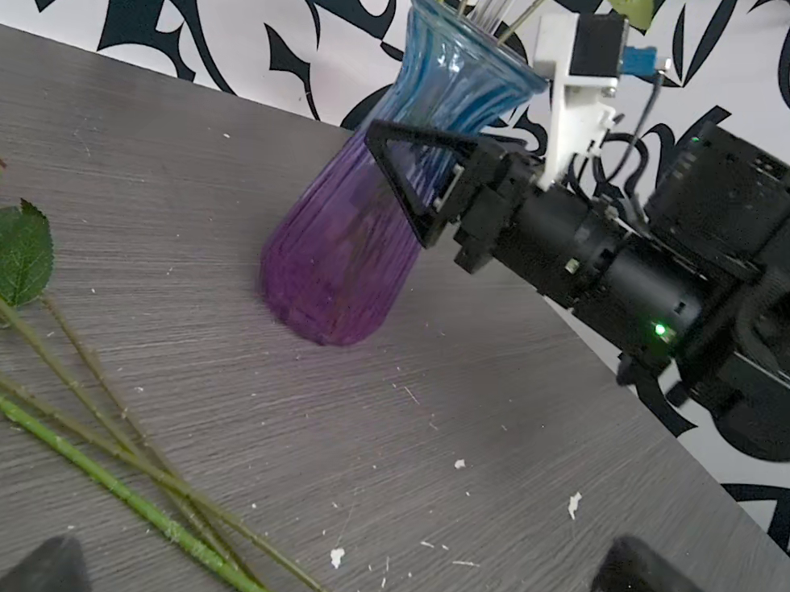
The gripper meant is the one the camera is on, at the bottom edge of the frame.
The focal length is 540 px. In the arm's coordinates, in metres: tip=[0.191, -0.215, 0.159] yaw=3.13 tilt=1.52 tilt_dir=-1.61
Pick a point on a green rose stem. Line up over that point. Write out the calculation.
Green rose stem: pixel (173, 531)
Going straight down, the gripper lands: below the image
Error right in the image ≈ 0.003 m
Error up in the image ≈ 0.096 m
Image right, in the arm's axes = (cos(yaw), sin(yaw)) = (cos(3.13), sin(3.13)) = (-1.000, 0.012)
Image up, in the arm's axes = (-sin(yaw), cos(yaw)) = (-0.012, -1.000)
Move = error right × image right + error up × image up = 0.003 × (-1.000, 0.012) + 0.096 × (-0.012, -1.000) = (-0.004, -0.096) m
Target = tip + move = (0.191, -0.215) + (-0.004, -0.096) = (0.187, -0.311) m
Distance to move = √((-0.004)² + (-0.096)²) = 0.096 m
Lined up already (within 0.02 m)? 0.096 ≥ 0.02, so no
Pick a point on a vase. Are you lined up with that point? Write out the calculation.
Vase: pixel (340, 253)
Going straight down, the gripper lands: below the image
Error right in the image ≈ 0.053 m
Error up in the image ≈ 0.272 m
Image right, in the arm's axes = (cos(yaw), sin(yaw)) = (cos(3.13), sin(3.13)) = (-1.000, 0.012)
Image up, in the arm's axes = (-sin(yaw), cos(yaw)) = (-0.012, -1.000)
Move = error right × image right + error up × image up = 0.053 × (-1.000, 0.012) + 0.272 × (-0.012, -1.000) = (-0.056, -0.271) m
Target = tip + move = (0.191, -0.215) + (-0.056, -0.271) = (0.135, -0.486) m
Distance to move = √((-0.056)² + (-0.271)²) = 0.277 m
Lined up (within 0.02 m)? 0.277 ≥ 0.02, so no
